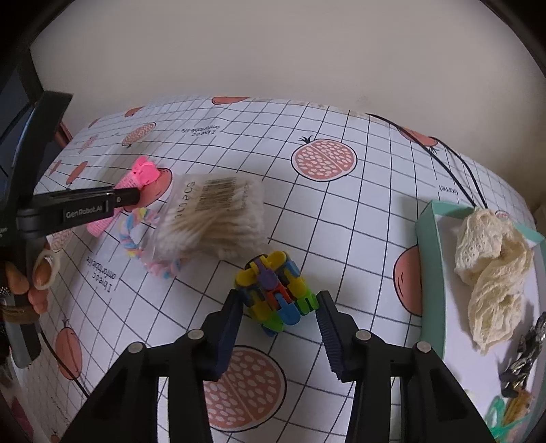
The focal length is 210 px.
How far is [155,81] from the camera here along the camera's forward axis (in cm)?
31.1

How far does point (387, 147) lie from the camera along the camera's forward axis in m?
0.199

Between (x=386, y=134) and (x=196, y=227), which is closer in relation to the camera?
(x=196, y=227)

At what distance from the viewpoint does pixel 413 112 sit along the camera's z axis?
0.732ft

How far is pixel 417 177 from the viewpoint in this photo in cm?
17.6

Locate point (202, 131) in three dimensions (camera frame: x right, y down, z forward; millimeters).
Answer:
(-99, -144, 240)

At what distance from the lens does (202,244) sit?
5.19 inches

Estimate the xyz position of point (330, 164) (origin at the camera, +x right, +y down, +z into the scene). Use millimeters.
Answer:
(52, -72, 187)

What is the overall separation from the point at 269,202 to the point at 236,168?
0.056 meters

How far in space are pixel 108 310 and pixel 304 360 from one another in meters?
0.169

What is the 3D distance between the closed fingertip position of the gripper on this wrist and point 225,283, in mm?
39

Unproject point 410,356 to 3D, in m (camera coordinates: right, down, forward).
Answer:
(0.053, 0.046, 0.060)

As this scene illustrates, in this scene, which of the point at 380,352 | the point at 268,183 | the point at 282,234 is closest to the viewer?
the point at 380,352

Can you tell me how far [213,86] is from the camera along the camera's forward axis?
0.301 m

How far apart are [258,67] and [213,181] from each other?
0.261 meters

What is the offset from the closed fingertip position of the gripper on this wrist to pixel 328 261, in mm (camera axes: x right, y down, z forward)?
(35, -21, 14)

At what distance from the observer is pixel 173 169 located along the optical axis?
0.681 feet

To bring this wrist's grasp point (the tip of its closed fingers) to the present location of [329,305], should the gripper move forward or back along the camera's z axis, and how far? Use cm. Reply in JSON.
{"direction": "back", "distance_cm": 3.2}

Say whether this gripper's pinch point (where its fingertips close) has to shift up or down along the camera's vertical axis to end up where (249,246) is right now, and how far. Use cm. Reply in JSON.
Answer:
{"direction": "up", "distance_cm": 3.2}

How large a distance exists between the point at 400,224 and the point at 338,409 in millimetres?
147

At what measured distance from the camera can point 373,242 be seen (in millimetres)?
147

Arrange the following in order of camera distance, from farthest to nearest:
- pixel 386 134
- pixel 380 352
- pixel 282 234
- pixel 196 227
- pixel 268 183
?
pixel 386 134 → pixel 268 183 → pixel 282 234 → pixel 196 227 → pixel 380 352

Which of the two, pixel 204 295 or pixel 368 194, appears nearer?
pixel 204 295

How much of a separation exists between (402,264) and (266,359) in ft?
0.383

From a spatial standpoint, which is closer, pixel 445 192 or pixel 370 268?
pixel 370 268

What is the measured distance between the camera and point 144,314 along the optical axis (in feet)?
0.438

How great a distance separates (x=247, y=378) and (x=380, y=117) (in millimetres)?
323
